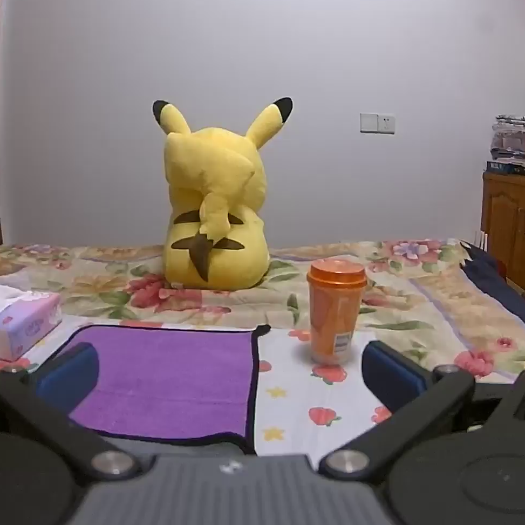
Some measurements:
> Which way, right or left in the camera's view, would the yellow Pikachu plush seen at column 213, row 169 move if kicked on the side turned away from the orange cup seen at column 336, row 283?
Right
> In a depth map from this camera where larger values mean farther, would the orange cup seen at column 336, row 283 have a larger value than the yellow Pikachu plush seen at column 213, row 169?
No
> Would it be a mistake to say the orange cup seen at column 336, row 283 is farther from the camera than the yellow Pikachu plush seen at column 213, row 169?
Yes
